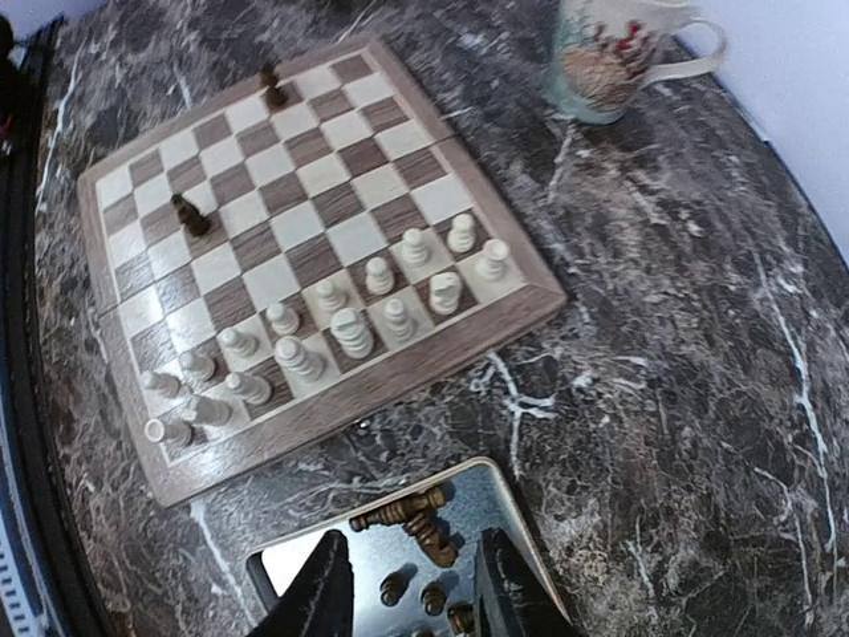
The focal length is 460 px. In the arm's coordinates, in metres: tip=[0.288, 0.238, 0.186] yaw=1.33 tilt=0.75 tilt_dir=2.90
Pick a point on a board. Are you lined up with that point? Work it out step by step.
Board: at (311, 186)
Going straight down, the gripper lands at: (413, 494)
Offset right in the picture ≈ -0.070 m
Offset up in the picture ≈ 0.197 m
Picture right, in the arm's axes = (cos(yaw), sin(yaw)) = (cos(1.33), sin(1.33)) = (0.238, 0.971)
Picture up, in the arm's axes = (-sin(yaw), cos(yaw)) = (-0.971, 0.238)
Move = offset right × picture right + offset up × picture up = -0.070 × (0.238, 0.971) + 0.197 × (-0.971, 0.238) = (-0.208, -0.021) m
New position = tip + move = (0.288, 0.238) + (-0.208, -0.021) = (0.080, 0.217) m
Distance to move = √((-0.208)² + (-0.021)²) = 0.209 m
Lined up (within 0.02 m)? 0.209 ≥ 0.02, so no
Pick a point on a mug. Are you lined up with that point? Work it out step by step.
Mug: at (608, 40)
Going straight down, the gripper lands at: (413, 494)
Offset right in the picture ≈ 0.134 m
Offset up in the picture ≈ 0.280 m
Picture right, in the arm's axes = (cos(yaw), sin(yaw)) = (cos(1.33), sin(1.33)) = (0.238, 0.971)
Picture up, in the arm's axes = (-sin(yaw), cos(yaw)) = (-0.971, 0.238)
Move = offset right × picture right + offset up × picture up = 0.134 × (0.238, 0.971) + 0.280 × (-0.971, 0.238) = (-0.240, 0.197) m
New position = tip + move = (0.288, 0.238) + (-0.240, 0.197) = (0.048, 0.435) m
Distance to move = √((-0.240)² + 0.197²) = 0.310 m
Lined up (within 0.02 m)? 0.310 ≥ 0.02, so no
